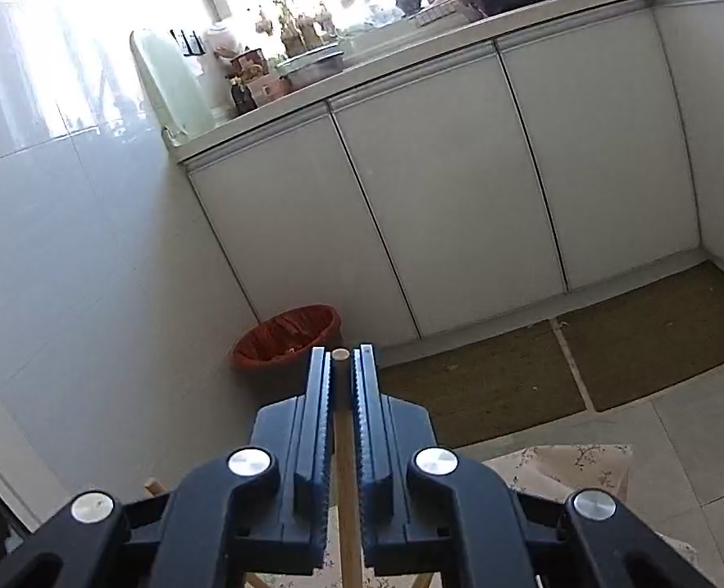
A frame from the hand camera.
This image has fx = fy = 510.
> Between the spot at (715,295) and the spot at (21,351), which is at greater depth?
spot at (715,295)
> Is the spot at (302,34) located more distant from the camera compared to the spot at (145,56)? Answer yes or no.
yes
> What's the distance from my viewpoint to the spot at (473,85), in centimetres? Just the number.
101.9
